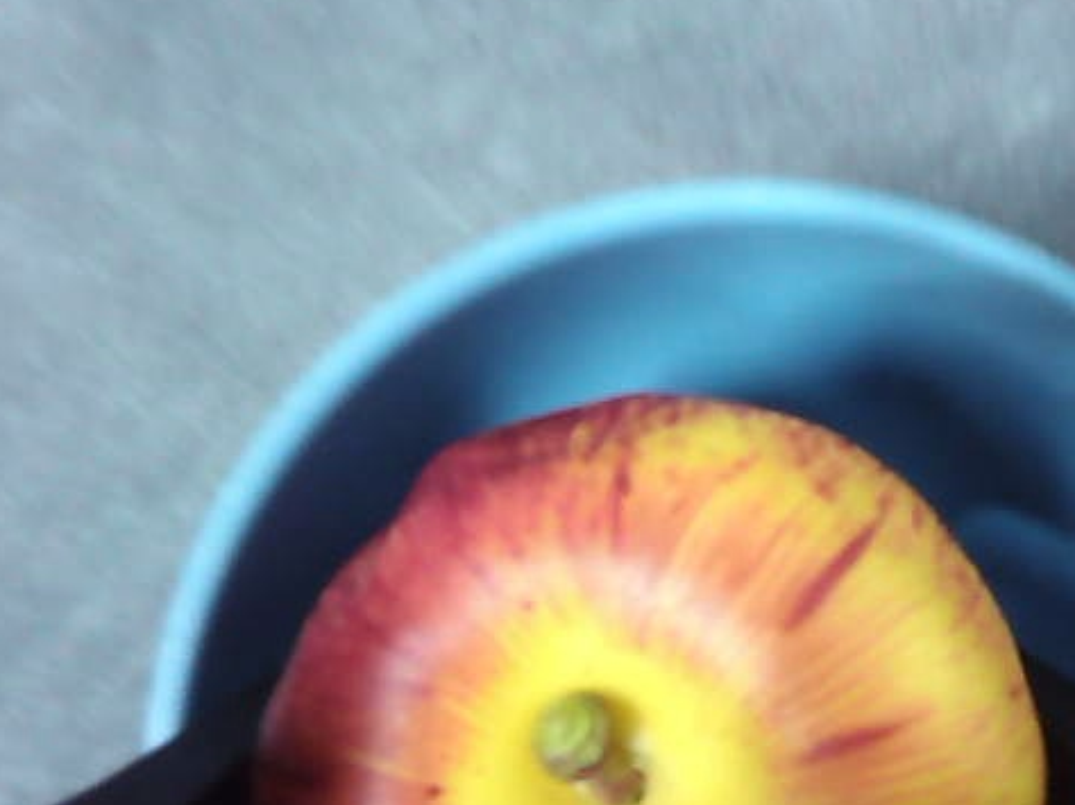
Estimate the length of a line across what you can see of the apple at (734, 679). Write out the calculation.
Physical size ≈ 6.1 cm
Endpoints: (282, 679), (1023, 679)
Size in pixels = 1023 - 282 = 741 px
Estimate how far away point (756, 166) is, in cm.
16.4
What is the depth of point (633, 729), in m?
0.076
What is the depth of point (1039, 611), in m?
0.136
